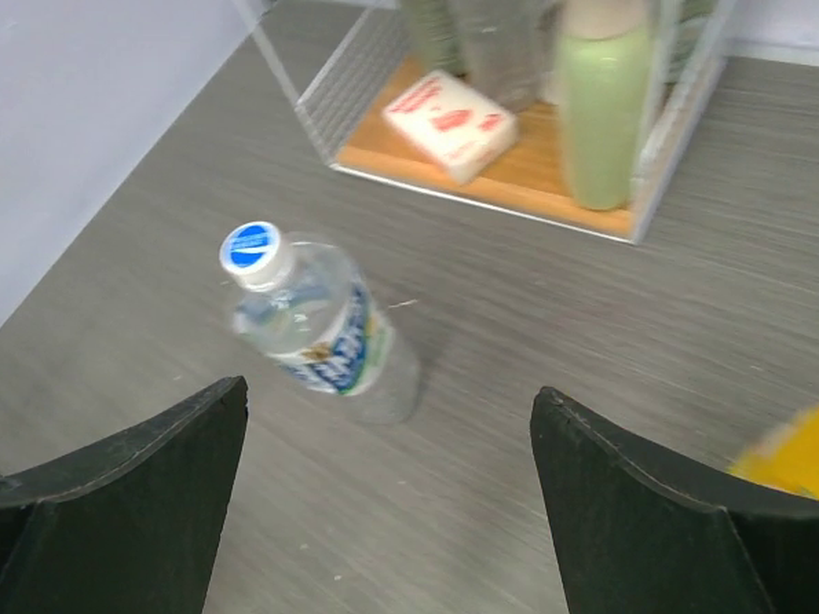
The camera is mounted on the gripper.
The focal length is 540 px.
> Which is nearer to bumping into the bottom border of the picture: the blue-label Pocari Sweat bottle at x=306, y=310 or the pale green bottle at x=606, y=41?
the blue-label Pocari Sweat bottle
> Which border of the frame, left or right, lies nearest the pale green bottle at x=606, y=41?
right
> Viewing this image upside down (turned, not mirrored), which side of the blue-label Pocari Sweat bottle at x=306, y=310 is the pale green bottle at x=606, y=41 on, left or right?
left
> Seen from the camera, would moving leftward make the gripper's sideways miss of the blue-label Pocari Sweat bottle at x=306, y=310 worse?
no
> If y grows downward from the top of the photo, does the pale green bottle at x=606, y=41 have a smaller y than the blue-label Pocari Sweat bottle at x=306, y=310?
yes
